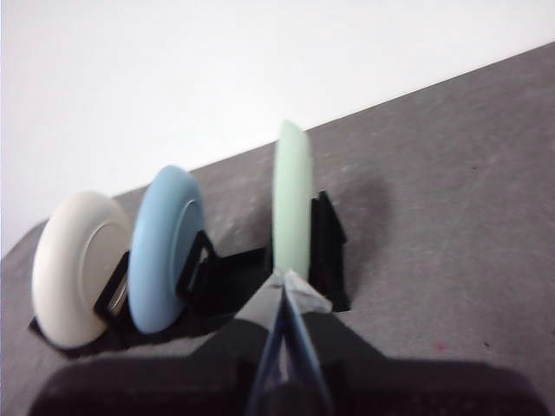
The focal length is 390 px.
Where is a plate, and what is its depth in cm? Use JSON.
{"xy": [85, 237], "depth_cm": 45.9}
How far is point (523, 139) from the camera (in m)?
0.503
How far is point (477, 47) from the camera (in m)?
0.674
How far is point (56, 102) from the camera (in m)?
0.812
